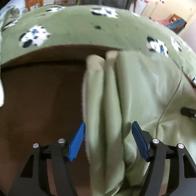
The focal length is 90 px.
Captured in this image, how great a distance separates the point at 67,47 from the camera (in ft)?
0.67

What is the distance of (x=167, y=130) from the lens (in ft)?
0.42

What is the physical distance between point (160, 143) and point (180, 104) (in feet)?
0.49

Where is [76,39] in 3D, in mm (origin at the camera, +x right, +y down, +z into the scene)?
(-58, -147, 196)

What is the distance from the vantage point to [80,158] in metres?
0.18

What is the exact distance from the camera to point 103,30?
20.0 cm

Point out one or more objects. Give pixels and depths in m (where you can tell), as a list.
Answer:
- spotted dogs (37,35)
- green jacket (144,96): 0.140 m
- pale cuffs (95,59): 0.174 m

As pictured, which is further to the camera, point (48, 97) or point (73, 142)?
point (48, 97)

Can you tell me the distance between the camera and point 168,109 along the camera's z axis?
0.477 ft

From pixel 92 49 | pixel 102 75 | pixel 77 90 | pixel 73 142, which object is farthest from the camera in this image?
pixel 77 90

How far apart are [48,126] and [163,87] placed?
0.901 feet

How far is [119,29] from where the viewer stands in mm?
204

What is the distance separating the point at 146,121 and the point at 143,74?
81 millimetres

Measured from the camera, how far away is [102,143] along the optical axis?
11.7 cm

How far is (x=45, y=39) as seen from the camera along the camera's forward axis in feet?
0.61

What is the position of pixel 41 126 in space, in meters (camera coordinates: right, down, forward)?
(-0.143, 0.070, 0.196)

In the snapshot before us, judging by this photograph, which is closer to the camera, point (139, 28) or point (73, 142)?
point (73, 142)

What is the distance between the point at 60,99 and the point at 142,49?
0.26 m
